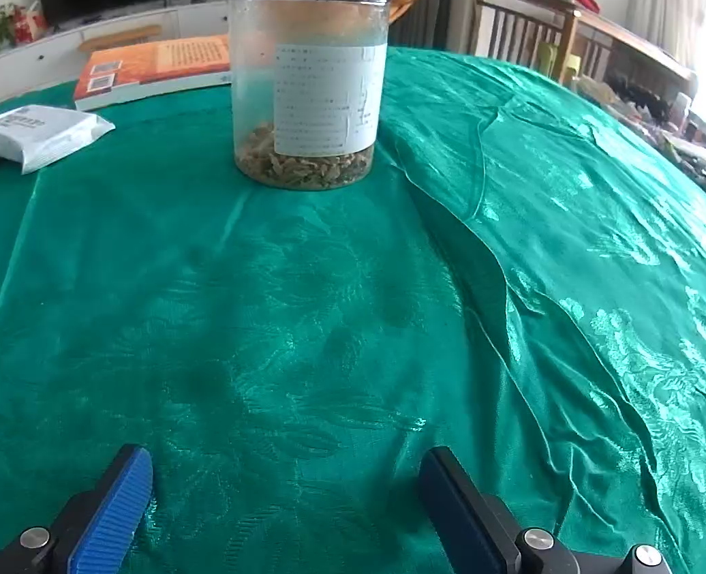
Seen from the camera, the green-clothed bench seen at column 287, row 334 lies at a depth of 5.8 in.
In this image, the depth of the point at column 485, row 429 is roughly 5.1 in.
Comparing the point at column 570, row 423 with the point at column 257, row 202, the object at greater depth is the point at column 257, row 202.
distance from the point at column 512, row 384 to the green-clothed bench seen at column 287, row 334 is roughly 3.3 in
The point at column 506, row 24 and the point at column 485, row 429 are 97.6 in apart.
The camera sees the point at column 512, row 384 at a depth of 5.6 in.
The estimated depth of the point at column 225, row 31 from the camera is 87.6 in.
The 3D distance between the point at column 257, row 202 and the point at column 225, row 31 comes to 104.6 in.
